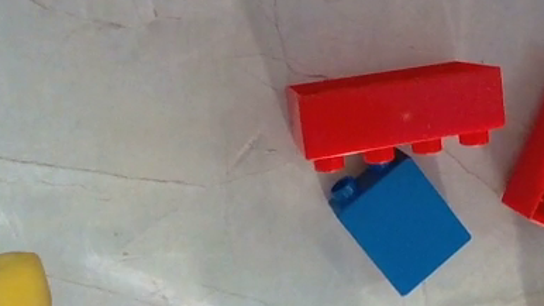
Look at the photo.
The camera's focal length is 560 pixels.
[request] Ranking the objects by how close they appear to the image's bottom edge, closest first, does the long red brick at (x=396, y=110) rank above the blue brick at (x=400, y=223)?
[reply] No
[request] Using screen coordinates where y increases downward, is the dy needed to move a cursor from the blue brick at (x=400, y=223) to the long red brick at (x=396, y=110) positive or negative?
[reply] Negative
